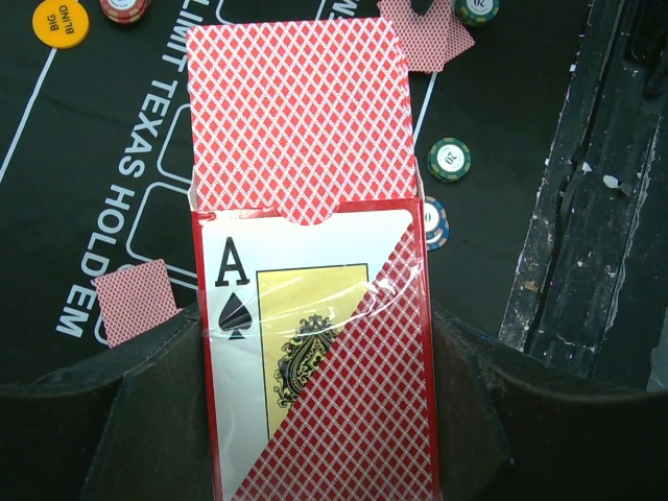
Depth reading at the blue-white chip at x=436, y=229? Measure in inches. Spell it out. fifteen inches
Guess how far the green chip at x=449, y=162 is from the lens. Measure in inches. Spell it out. fifteen inches
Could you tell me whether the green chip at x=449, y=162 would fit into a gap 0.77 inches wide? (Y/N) N
